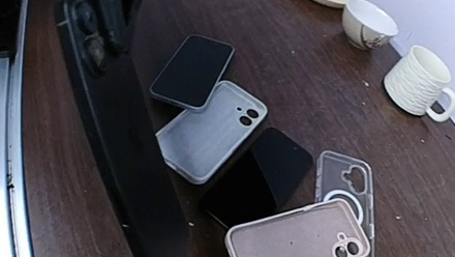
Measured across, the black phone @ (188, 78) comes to 7.1 cm.
